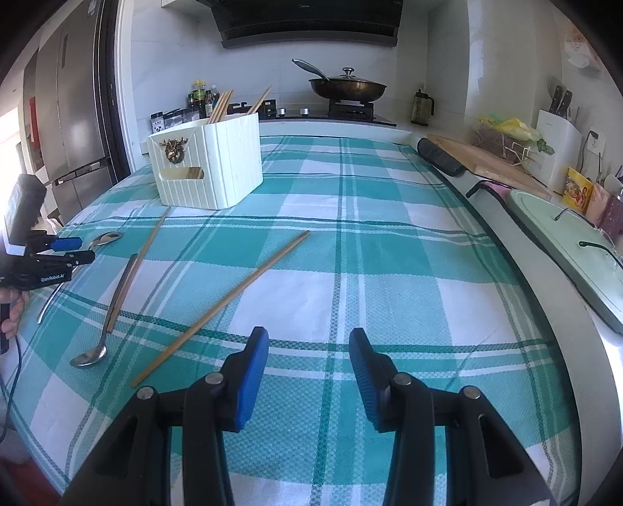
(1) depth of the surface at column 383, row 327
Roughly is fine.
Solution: 0.18m.
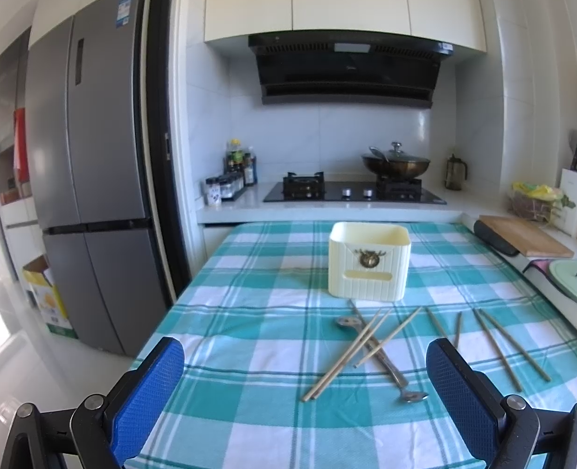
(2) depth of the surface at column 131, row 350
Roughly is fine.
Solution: 1.32m.
